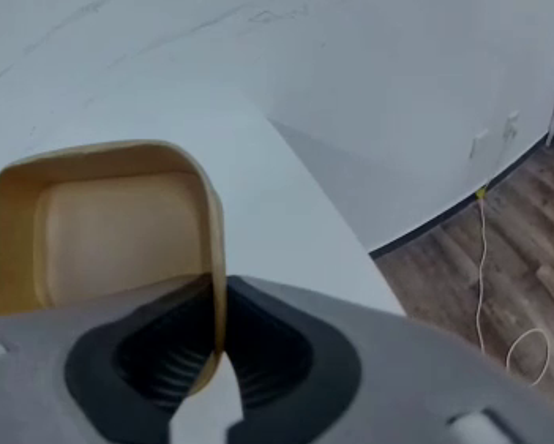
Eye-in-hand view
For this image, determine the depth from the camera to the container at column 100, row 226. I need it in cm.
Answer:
12.3 cm
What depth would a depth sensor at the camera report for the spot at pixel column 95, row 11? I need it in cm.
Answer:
21.2 cm
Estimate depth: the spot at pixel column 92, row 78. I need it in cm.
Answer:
28.5 cm
